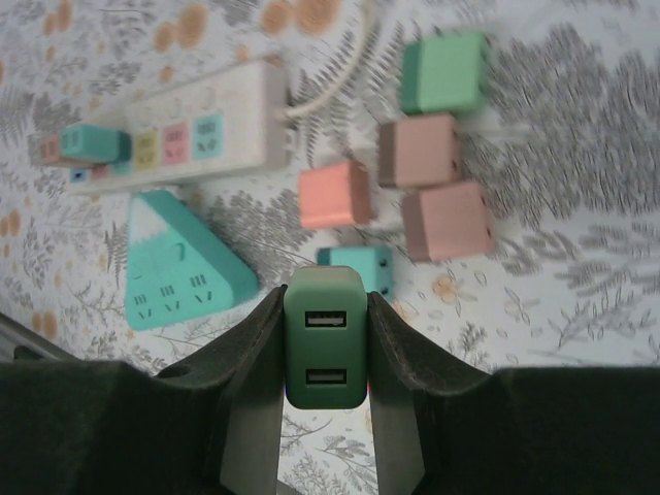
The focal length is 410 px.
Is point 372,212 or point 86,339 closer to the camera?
point 372,212

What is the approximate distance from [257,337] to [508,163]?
0.633 ft

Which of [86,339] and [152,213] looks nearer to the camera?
[152,213]

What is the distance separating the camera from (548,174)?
0.724ft

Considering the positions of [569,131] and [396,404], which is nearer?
[396,404]

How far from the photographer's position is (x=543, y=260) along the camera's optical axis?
22.2 centimetres

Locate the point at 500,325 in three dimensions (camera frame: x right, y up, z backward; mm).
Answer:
(98, -46, -235)

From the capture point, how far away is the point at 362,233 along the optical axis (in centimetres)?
28.3

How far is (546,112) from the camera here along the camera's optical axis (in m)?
0.220

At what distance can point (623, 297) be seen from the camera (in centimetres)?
20.3

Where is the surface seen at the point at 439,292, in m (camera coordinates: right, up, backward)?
(0.068, -0.029, -0.254)

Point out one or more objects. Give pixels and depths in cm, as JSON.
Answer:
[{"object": "teal plug", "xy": [91, 144], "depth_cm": 35.1}, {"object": "dark green USB plug", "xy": [326, 332], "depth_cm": 12.3}, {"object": "strip", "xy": [175, 134], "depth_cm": 34.6}]

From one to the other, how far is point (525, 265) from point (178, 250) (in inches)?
10.02

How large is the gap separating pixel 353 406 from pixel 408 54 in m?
0.198

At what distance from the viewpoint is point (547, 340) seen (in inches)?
8.74

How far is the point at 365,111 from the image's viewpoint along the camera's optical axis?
11.04 inches

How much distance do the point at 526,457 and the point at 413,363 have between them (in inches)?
1.95

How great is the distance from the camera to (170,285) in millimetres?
344
